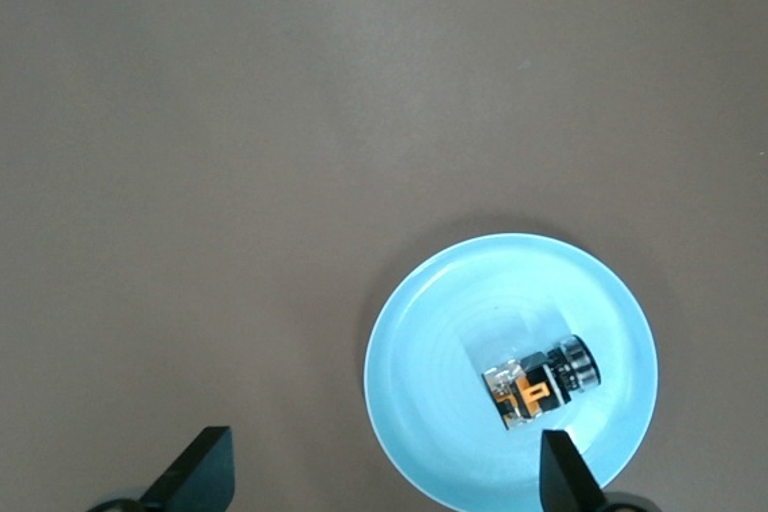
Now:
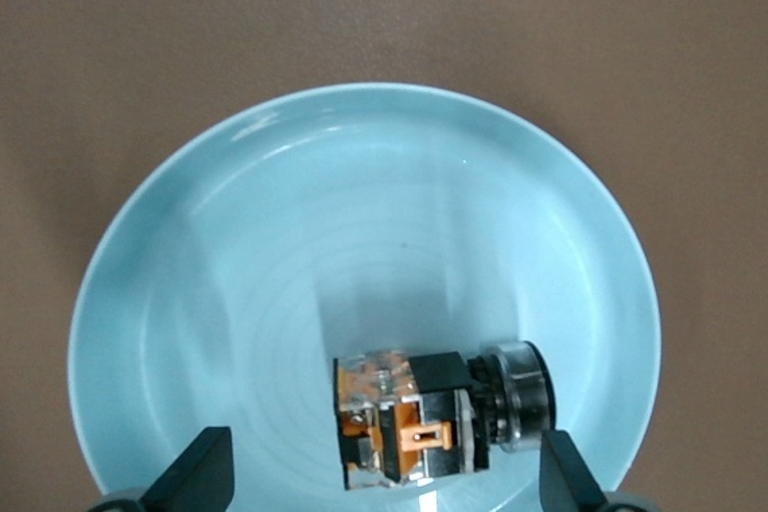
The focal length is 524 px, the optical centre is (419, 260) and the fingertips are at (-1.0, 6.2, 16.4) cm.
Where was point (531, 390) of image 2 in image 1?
[580, 358]
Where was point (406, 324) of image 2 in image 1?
[509, 345]
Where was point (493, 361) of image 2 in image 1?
[558, 349]
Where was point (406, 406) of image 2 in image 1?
[521, 380]
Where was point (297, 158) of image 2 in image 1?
[435, 285]
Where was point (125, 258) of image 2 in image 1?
[375, 358]
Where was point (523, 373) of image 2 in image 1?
[574, 351]
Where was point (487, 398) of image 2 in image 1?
[559, 367]
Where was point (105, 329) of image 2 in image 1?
[377, 394]
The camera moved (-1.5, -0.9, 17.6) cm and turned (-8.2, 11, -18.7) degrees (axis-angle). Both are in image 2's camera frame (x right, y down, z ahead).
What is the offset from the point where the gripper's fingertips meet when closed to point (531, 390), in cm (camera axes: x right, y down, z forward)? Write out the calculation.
Same point in image 1: (580, 358)
Lens distortion: small
Without the rotation = (580, 358) rotated by (8.2, -11, 18.7) degrees = (449, 309)
Shift in x = 449 - 531 = -82 px
Pixels from centre = 449 - 419 = 30 px
Depth = (focal length * move right - pixels from centre * move ahead) / shift = (524 * (-1.5) - 30 * 17.6) / (-82) = (-786 - 528) / (-82) = -1314 / (-82) = 16.0 cm
Right of the camera = (x - centre x) * depth / focal length = (531 - 419) * 16.0 / 524 = 3.4 cm
Down from the camera = (y - centre y) * depth / focal length = (390 - 260) * 16.0 / 524 = 4.0 cm
From the fingertips = (right, down, depth) - fingertips = (3.4, 4.0, 16.0) - (-1.0, 6.2, 16.4) = (4.4, -2.2, -0.4) cm
Would the fingertips close on that exact spot? no
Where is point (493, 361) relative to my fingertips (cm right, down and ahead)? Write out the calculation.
Same point in image 1: (558, 349)
Lens distortion: small
Without the rotation = (558, 349) rotated by (8.2, -11, 18.7) degrees = (432, 295)
Shift in y = 295 - 361 = -66 px
Pixels from centre = 295 - 260 = 35 px
Depth = (focal length * move down - pixels from centre * move ahead) / shift = (524 * (-0.9) - 35 * 17.6) / (-66) = (-471.6 - 616) / (-66) = -1087.6 / (-66) = 16.5 cm
Right of the camera = (x - centre x) * depth / focal length = (493 - 419) * 16.5 / 524 = 2.3 cm
Down from the camera = (y - centre y) * depth / focal length = (361 - 260) * 16.5 / 524 = 3.2 cm
From the fingertips = (right, down, depth) - fingertips = (2.3, 3.2, 16.5) - (-1.0, 6.2, 16.4) = (3.3, -3.0, 0.1) cm
Would the fingertips close on that exact spot? no
